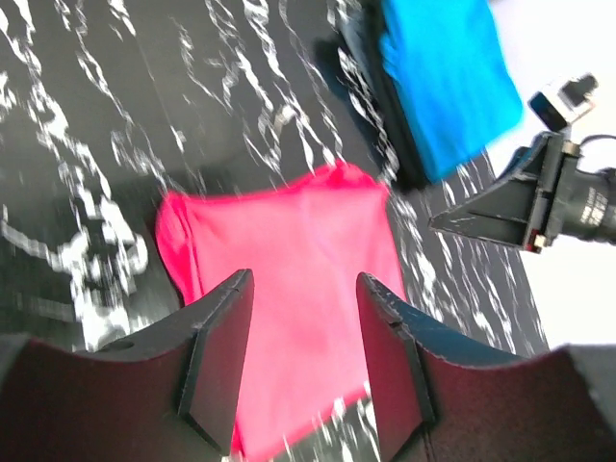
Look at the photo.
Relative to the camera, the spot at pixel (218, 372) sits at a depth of 9.8 centimeters.
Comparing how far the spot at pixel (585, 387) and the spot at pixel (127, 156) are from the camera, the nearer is the spot at pixel (585, 387).
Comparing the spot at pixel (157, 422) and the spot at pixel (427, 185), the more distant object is the spot at pixel (427, 185).
